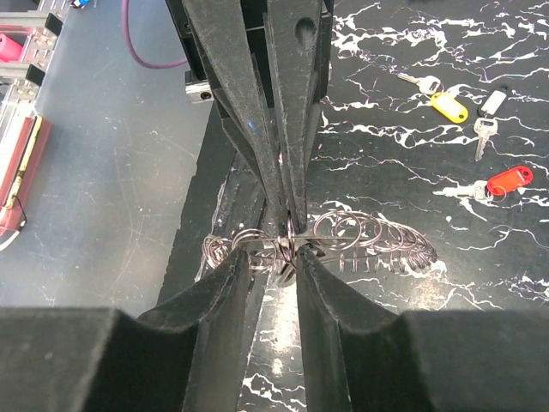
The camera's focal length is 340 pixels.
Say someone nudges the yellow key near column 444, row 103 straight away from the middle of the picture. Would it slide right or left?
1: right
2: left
1
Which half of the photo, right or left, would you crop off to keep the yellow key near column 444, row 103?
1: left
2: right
1
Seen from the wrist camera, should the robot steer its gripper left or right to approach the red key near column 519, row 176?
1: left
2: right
2
